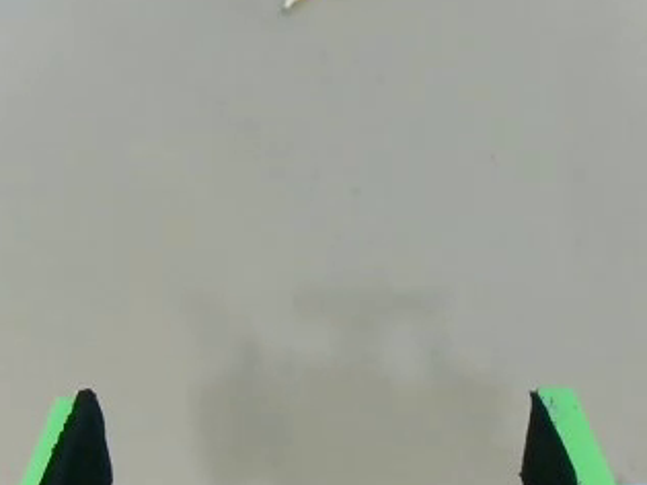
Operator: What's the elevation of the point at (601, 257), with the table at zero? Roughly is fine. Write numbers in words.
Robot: zero inches
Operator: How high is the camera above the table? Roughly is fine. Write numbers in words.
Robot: sixteen inches
